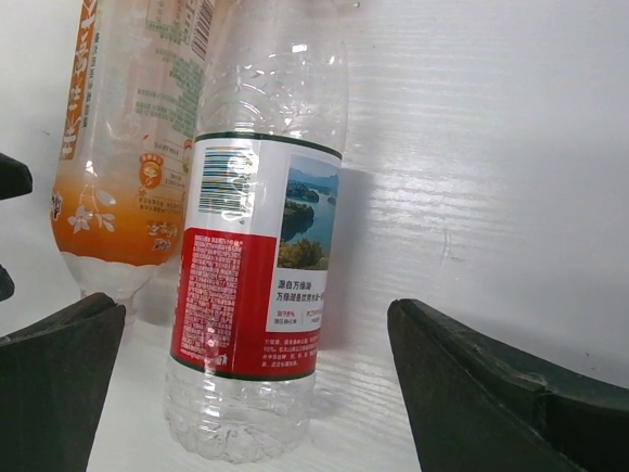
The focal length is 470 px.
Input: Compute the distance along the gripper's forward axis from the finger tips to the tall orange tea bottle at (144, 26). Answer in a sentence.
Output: Only counting the approach direction, the tall orange tea bottle at (144, 26) is forward of the fingertip plane by 12.8 centimeters.
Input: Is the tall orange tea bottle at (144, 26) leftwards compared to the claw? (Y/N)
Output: Y.
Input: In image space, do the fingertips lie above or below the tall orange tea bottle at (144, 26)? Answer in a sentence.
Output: In the shot, the fingertips are below the tall orange tea bottle at (144, 26).
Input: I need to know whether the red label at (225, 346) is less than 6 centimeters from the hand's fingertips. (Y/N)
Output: Y.
